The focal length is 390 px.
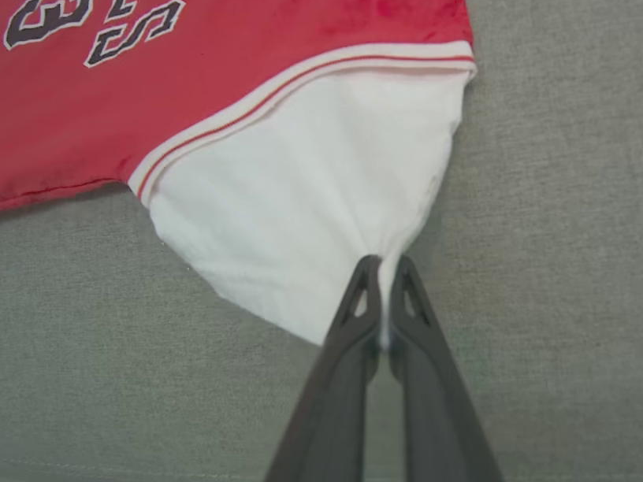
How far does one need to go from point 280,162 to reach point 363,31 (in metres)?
0.072

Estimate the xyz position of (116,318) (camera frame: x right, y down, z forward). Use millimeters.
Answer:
(-101, 39, 210)

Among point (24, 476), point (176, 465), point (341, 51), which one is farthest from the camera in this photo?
point (24, 476)

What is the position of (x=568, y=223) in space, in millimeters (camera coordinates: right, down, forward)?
(95, -7, 136)

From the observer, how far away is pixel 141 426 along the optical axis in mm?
199

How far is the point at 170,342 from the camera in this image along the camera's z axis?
197 mm

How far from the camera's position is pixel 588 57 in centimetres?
14.2

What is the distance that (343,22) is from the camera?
0.175 meters

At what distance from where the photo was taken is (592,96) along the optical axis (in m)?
0.139

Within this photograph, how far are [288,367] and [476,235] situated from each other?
9.9 cm

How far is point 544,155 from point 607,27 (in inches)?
2.45

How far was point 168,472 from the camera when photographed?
19.2cm

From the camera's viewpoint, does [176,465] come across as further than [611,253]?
Yes

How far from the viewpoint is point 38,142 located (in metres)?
0.242

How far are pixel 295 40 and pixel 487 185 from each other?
111 mm

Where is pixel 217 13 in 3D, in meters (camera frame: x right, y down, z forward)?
(-0.053, -0.117, 0.209)

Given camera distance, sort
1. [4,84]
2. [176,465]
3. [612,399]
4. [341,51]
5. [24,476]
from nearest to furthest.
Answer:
[612,399] < [341,51] < [176,465] < [24,476] < [4,84]

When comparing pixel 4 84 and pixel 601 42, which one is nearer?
pixel 601 42

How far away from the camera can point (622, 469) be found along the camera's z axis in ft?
0.400

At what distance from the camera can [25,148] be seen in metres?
0.245

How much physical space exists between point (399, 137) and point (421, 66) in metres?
0.034

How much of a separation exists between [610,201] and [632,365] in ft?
0.204
